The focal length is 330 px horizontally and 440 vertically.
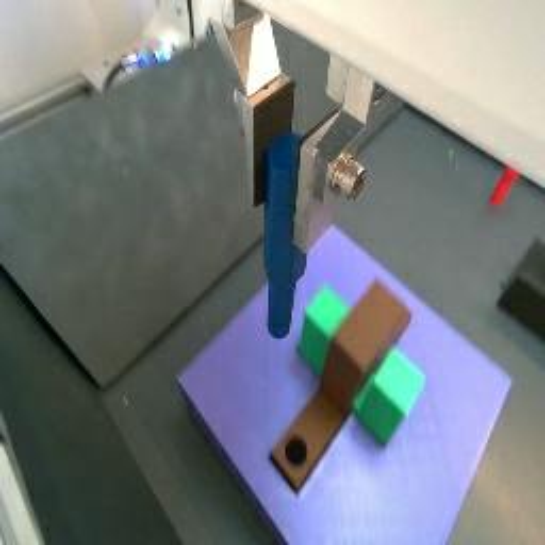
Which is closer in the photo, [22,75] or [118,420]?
[118,420]

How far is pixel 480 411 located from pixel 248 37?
319 mm

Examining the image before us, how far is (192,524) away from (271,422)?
0.103 meters

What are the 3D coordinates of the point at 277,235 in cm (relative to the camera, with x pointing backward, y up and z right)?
(-15.0, 1.3, 0.5)

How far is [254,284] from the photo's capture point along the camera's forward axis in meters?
0.438

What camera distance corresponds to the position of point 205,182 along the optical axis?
42.0cm

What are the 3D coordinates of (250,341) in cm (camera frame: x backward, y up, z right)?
(-33.6, -5.0, -1.6)

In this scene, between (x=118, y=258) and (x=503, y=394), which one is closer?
(x=503, y=394)

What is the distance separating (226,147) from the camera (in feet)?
1.431

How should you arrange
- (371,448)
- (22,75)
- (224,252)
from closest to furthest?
(371,448) < (224,252) < (22,75)

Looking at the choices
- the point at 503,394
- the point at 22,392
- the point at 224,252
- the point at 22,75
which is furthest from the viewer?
the point at 22,75

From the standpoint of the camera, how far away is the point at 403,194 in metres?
0.530

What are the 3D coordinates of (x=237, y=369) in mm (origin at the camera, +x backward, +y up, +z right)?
(-321, -68, -28)

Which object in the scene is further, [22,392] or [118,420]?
[118,420]

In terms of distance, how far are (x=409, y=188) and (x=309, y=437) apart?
384 millimetres

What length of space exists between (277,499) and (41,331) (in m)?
0.259

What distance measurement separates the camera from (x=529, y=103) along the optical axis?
5.4 cm

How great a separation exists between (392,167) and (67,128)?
18.77 inches

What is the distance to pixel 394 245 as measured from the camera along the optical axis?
0.476m

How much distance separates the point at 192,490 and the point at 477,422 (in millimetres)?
269

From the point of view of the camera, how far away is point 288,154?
0.137m

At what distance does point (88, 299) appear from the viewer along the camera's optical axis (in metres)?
0.349

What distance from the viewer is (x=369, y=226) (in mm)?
494
